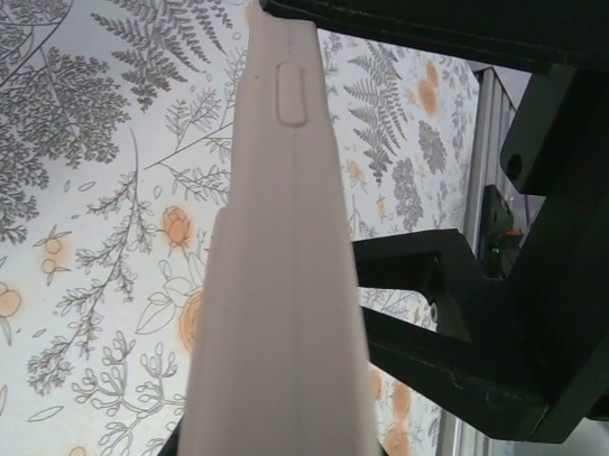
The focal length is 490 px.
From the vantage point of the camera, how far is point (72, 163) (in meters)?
0.214

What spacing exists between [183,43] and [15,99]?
11.1 centimetres

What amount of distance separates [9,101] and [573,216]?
21.3cm

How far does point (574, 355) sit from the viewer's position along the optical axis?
119 mm

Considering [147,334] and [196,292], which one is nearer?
[147,334]

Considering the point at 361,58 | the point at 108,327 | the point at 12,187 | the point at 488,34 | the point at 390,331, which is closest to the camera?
the point at 488,34

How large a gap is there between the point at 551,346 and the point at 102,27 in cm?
24.0

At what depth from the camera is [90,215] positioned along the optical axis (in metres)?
0.218

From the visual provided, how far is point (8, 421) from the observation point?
0.584ft

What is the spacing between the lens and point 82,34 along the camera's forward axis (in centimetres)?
22.9

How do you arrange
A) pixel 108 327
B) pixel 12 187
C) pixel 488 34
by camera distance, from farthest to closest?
pixel 108 327
pixel 12 187
pixel 488 34

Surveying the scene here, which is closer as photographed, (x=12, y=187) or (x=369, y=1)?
(x=369, y=1)

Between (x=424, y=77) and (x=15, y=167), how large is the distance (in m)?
0.452

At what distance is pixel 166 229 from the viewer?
0.817ft

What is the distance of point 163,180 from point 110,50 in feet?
0.236

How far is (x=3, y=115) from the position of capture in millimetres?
194

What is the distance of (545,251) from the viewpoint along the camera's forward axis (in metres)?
0.138

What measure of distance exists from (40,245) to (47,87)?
0.073 meters

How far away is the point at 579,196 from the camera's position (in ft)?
0.416

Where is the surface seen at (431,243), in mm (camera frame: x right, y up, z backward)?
(41, -5, -163)

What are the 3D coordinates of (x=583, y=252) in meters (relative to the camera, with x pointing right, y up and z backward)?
(0.065, -0.006, -0.119)

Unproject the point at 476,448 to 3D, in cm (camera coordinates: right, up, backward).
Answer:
(15.9, -20.6, -47.2)

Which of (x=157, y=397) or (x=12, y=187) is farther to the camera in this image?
(x=157, y=397)
